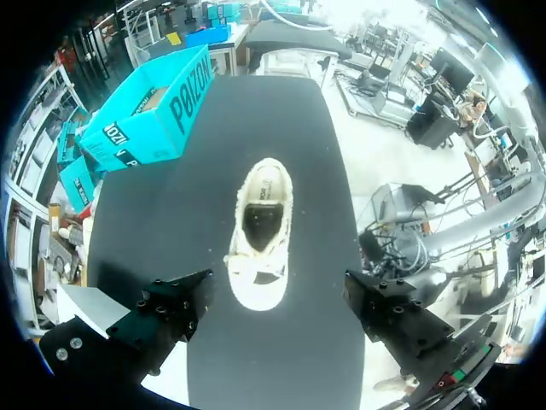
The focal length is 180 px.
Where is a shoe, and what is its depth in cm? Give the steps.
Location: (257, 260)
Edges: (234, 232), (289, 236)
Apparent size = √((289 - 234)² + (236 - 232)²) = 55 px
Actual size ≈ 7.6 cm
Depth = focal length × actual size / apparent size = 180 × 7.6 / 55 = 24.9 cm
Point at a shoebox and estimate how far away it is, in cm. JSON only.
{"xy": [142, 124], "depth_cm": 24.7}
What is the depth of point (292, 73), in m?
1.83
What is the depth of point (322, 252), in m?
0.32
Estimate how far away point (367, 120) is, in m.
1.56
